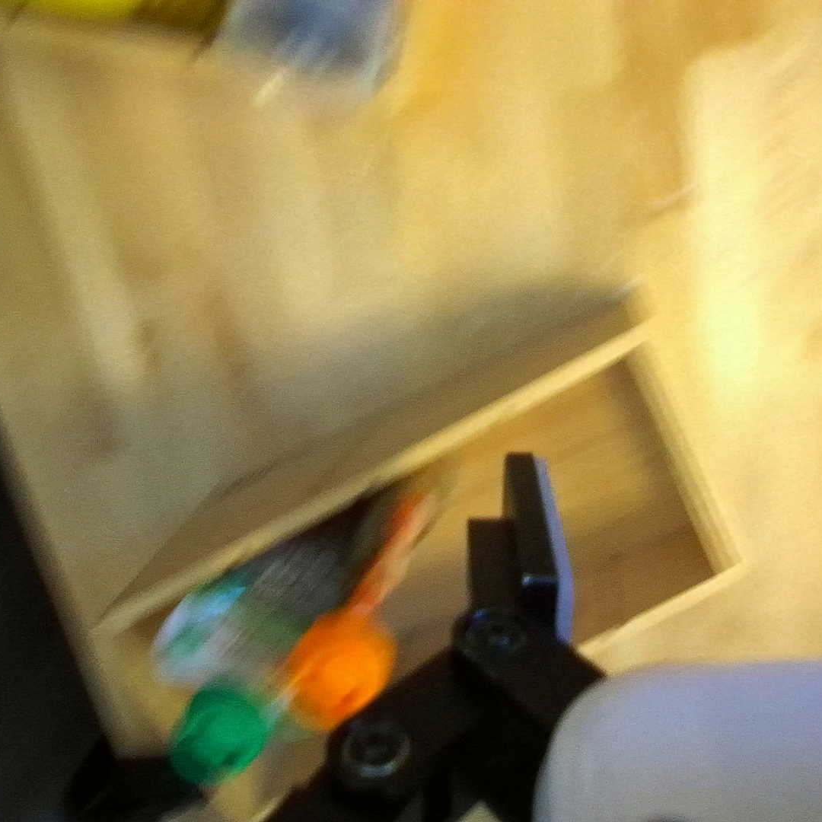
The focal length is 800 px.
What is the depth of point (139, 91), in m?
0.371
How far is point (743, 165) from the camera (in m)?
0.344
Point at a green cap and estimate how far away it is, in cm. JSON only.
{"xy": [221, 737], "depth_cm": 28.6}
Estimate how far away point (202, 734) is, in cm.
28.6
